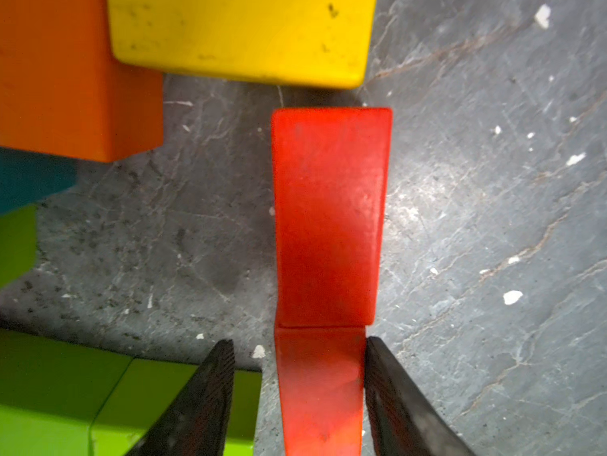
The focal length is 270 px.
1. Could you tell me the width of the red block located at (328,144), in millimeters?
28 millimeters
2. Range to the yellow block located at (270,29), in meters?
0.059 meters
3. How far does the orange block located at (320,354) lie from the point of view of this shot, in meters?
0.084 meters
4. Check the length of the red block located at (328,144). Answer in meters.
0.058 meters
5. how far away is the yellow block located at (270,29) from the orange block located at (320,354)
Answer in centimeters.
8.5 centimeters
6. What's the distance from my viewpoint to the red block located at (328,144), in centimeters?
6.5 centimeters
